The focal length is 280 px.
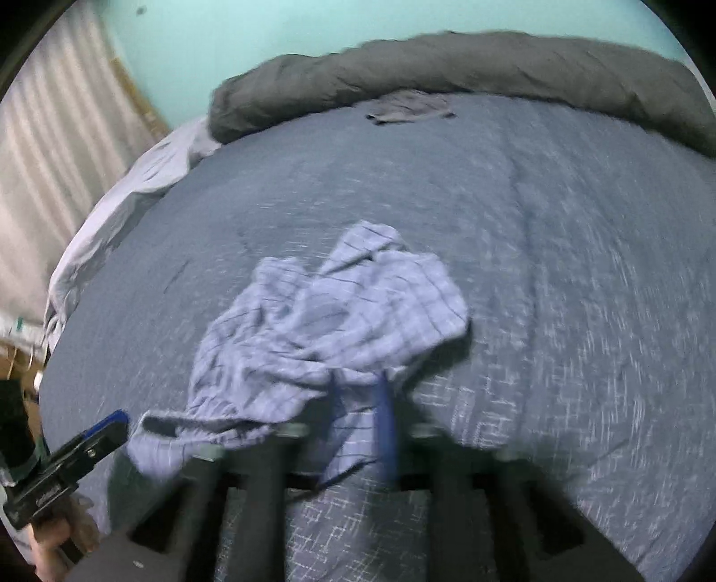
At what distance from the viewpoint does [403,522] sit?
121mm

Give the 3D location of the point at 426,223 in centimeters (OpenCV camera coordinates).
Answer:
(6.7, -8.2, 25.5)

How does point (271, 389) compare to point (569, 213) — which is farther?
point (569, 213)

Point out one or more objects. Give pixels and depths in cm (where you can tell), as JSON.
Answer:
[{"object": "blue-grey bed cover", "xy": [582, 291], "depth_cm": 16.3}, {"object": "rolled dark grey duvet", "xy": [492, 67]}, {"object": "crumpled light-blue checked garment", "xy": [336, 323], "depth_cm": 18.7}, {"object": "small dark grey garment", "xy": [412, 108], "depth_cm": 44.7}]

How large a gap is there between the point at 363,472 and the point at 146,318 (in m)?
0.36

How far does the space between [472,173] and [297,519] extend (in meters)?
0.38

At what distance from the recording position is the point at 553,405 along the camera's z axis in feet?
0.43

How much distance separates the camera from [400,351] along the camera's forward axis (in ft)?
0.53

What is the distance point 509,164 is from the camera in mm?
283

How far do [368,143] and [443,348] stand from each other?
39.2 cm

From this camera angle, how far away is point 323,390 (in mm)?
166

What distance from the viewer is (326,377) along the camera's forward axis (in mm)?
164

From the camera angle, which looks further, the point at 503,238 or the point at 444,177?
the point at 444,177

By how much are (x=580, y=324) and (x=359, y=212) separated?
246mm

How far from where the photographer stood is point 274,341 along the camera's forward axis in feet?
0.62

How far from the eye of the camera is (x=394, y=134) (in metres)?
0.41

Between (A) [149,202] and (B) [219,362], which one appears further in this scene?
(A) [149,202]

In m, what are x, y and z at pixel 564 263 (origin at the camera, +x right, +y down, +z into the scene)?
(0.175, -0.037, 0.182)
